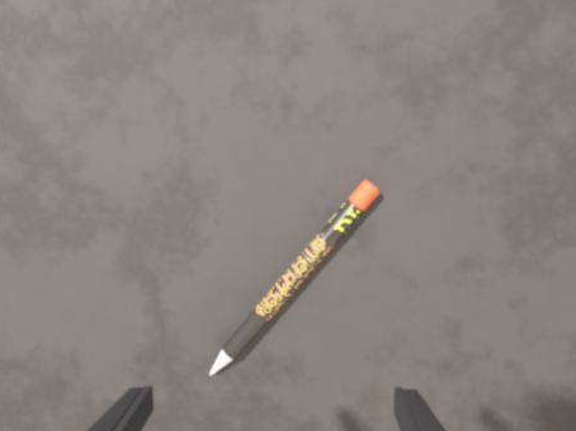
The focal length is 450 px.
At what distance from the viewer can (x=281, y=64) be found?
0.244m

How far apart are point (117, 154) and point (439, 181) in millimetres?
182

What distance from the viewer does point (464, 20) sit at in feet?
0.759

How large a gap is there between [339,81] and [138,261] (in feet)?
0.507

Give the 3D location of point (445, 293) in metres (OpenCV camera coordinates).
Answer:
(0.089, 0.044, 0.249)

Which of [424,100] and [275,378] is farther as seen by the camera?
[275,378]

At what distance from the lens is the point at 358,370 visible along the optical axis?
26.0 cm

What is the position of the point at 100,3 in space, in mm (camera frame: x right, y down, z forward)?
(-103, -117, 251)

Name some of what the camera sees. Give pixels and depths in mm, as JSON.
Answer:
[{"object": "pen", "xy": [297, 273], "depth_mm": 246}]

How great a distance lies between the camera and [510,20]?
0.751ft

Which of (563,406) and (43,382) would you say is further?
(43,382)

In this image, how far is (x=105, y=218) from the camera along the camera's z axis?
26.6 cm

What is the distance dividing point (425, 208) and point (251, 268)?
103mm

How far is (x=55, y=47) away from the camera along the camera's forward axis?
0.842 feet

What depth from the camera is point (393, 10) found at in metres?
0.235

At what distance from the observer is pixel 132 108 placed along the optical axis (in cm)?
25.6

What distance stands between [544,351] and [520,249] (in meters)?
0.061
